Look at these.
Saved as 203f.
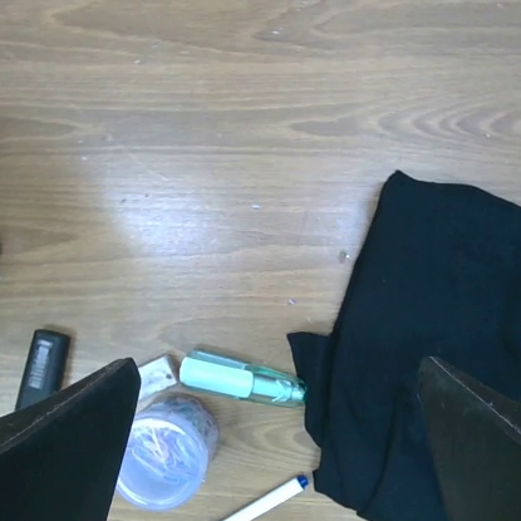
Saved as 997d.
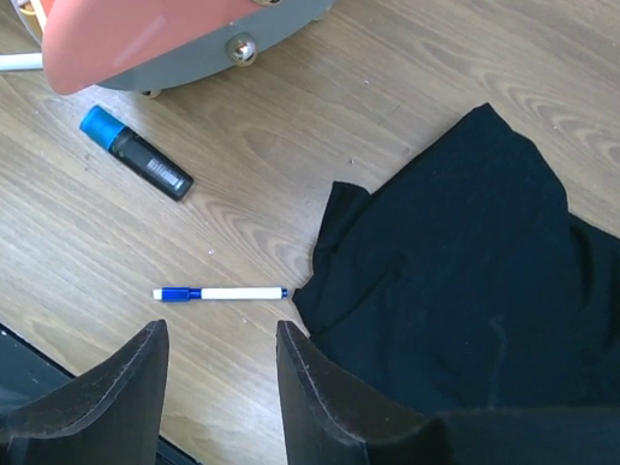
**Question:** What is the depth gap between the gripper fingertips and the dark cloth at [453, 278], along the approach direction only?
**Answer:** 15.0 centimeters.

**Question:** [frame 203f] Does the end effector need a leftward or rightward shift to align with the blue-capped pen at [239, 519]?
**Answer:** Left.

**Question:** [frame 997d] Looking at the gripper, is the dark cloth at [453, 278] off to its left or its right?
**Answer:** Right.

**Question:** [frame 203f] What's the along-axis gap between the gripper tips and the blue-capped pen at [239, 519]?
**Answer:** 2.4 centimeters.

